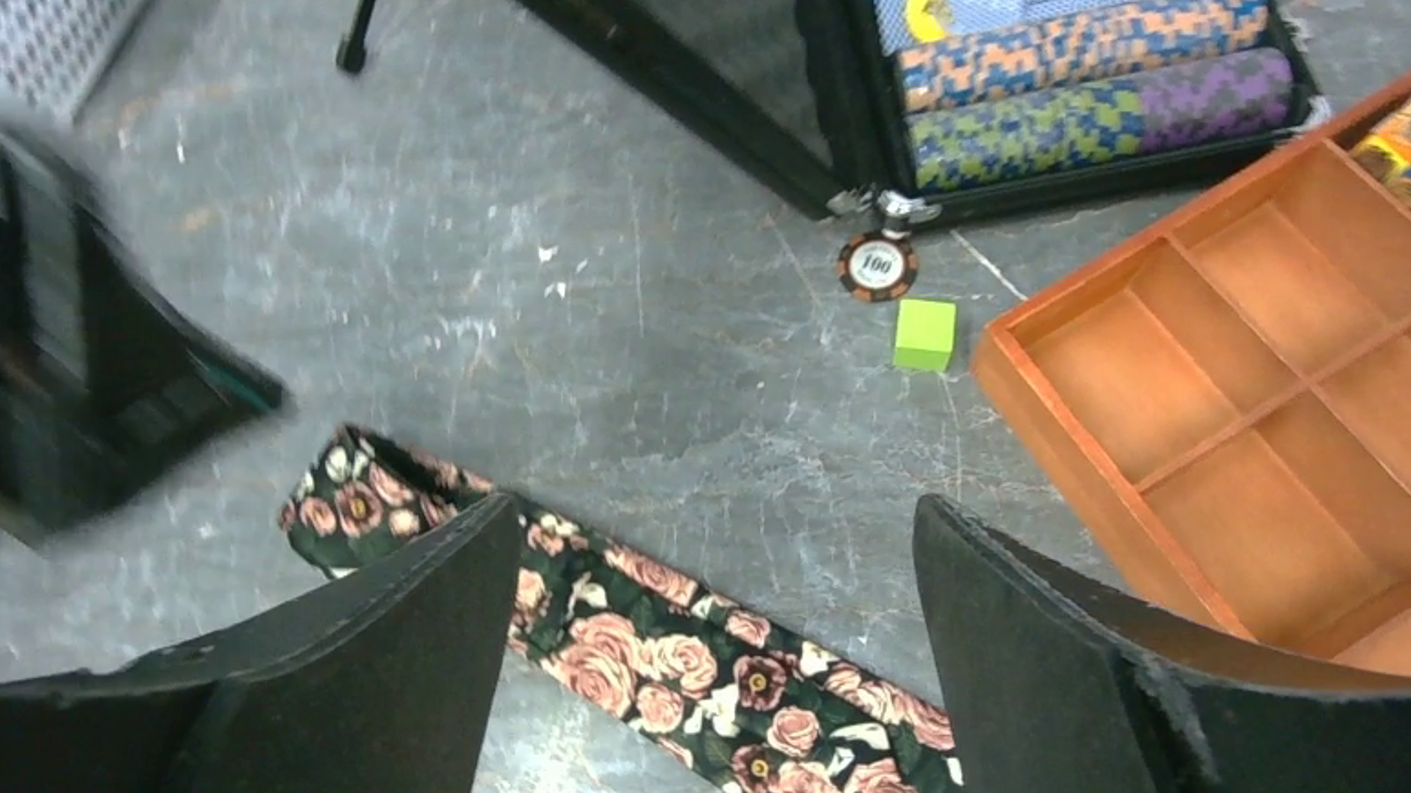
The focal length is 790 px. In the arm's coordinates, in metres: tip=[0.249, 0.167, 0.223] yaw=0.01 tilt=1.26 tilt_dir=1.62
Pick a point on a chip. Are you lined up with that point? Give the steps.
Chip: at (880, 262)
Going straight down, the gripper lands at: (787, 630)
Gap right in the picture: about 0.053 m
Gap up in the picture: about 0.179 m
Picture right, in the arm's axes = (cos(yaw), sin(yaw)) = (cos(0.01), sin(0.01)) = (1.000, 0.010)
Picture up, in the arm's axes = (-sin(yaw), cos(yaw)) = (-0.010, 1.000)
Move = gap right * picture right + gap up * picture up = 0.053 * (1.000, 0.010) + 0.179 * (-0.010, 1.000) = (0.051, 0.180) m
Goal = tip + move = (0.249, 0.167) + (0.051, 0.180) = (0.300, 0.347) m
Distance to move = sqrt(0.051^2 + 0.180^2) = 0.187 m
Lined up (within 0.02 m)? 0.187 >= 0.02, so no
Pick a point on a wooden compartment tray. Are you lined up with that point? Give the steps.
Wooden compartment tray: at (1241, 386)
Going straight down, the gripper lands at: (787, 630)
Gap right in the picture: about 0.202 m
Gap up in the picture: about 0.098 m
Picture right, in the arm's axes = (cos(yaw), sin(yaw)) = (cos(0.01), sin(0.01)) = (1.000, 0.010)
Picture up, in the arm's axes = (-sin(yaw), cos(yaw)) = (-0.010, 1.000)
Move = gap right * picture right + gap up * picture up = 0.202 * (1.000, 0.010) + 0.098 * (-0.010, 1.000) = (0.201, 0.100) m
Goal = tip + move = (0.249, 0.167) + (0.201, 0.100) = (0.450, 0.267) m
Distance to move = sqrt(0.201^2 + 0.100^2) = 0.225 m
Lined up (within 0.02 m)? 0.225 >= 0.02, so no
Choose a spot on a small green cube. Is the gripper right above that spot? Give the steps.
Small green cube: at (923, 331)
Going straight down, the gripper lands at: (787, 630)
Gap right in the picture: about 0.067 m
Gap up in the picture: about 0.129 m
Picture right, in the arm's axes = (cos(yaw), sin(yaw)) = (cos(0.01), sin(0.01)) = (1.000, 0.010)
Picture up, in the arm's axes = (-sin(yaw), cos(yaw)) = (-0.010, 1.000)
Move = gap right * picture right + gap up * picture up = 0.067 * (1.000, 0.010) + 0.129 * (-0.010, 1.000) = (0.066, 0.130) m
Goal = tip + move = (0.249, 0.167) + (0.066, 0.130) = (0.315, 0.297) m
Distance to move = sqrt(0.066^2 + 0.130^2) = 0.146 m
Lined up (within 0.02 m)? 0.146 >= 0.02, so no
